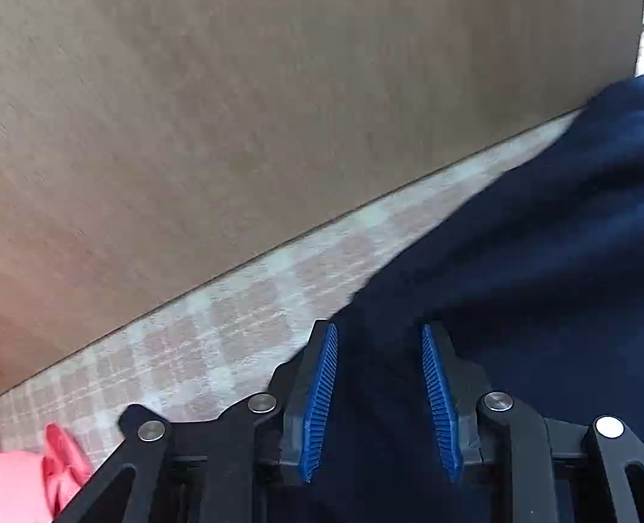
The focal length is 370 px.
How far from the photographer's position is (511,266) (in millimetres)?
141

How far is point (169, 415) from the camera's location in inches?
7.38

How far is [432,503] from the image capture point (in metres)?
0.125

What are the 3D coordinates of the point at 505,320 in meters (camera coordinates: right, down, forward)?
(0.075, 0.026, 0.140)

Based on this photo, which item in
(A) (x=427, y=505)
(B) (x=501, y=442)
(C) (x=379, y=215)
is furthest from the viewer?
(C) (x=379, y=215)

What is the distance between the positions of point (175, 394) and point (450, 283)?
0.515 feet

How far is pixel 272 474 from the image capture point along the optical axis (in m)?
0.068

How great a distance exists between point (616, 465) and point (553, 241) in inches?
4.42

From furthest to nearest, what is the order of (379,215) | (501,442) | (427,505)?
(379,215) > (427,505) > (501,442)

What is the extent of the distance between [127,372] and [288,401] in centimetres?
17.1

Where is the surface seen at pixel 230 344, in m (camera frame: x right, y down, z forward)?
(-0.048, 0.043, 0.186)

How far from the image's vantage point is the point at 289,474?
6.8cm

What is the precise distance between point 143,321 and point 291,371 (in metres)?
0.152

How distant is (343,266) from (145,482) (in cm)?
13.5

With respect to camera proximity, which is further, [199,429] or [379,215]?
[379,215]

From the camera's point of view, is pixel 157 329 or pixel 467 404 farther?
pixel 157 329

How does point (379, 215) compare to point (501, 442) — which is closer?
point (501, 442)

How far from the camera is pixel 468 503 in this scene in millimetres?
119

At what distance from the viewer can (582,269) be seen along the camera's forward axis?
12.8cm

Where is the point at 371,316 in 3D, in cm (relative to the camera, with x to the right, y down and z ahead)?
(2.1, 2.4, 15.9)

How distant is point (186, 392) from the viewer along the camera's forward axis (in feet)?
0.613

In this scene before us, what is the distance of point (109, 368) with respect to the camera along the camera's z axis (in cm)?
21.1
